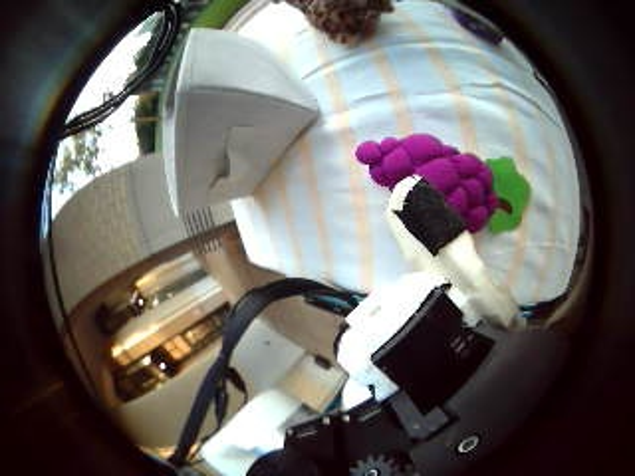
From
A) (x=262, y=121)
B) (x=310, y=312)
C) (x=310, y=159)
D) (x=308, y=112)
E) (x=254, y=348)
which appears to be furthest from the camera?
(x=254, y=348)

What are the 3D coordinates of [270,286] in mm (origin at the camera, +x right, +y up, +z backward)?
(-61, -72, -195)

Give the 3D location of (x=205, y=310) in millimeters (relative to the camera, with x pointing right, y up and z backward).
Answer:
(-4048, -2801, -4356)

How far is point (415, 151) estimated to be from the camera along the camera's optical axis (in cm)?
7.7

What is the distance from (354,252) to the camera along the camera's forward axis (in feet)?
0.67

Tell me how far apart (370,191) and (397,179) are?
68 mm

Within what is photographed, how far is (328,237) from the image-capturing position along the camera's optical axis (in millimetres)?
220

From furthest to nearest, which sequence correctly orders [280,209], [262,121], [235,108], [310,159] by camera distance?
[280,209], [310,159], [262,121], [235,108]

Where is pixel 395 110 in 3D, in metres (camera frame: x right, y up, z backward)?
(0.080, 0.124, -0.110)

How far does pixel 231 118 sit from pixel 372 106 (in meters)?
0.14

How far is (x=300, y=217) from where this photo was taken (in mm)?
239

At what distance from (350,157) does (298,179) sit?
8.5 centimetres

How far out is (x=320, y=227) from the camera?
22.2 centimetres

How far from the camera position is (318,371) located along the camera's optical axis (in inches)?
85.38

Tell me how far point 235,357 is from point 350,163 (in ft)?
14.17

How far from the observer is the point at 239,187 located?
0.746 ft

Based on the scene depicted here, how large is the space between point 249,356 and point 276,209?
3.95 m

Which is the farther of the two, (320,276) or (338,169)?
(320,276)

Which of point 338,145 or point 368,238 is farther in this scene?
point 368,238

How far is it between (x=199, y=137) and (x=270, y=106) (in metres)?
0.07

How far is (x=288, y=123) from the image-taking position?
148 mm

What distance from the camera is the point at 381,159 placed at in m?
0.10

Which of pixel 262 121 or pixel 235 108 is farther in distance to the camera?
pixel 262 121
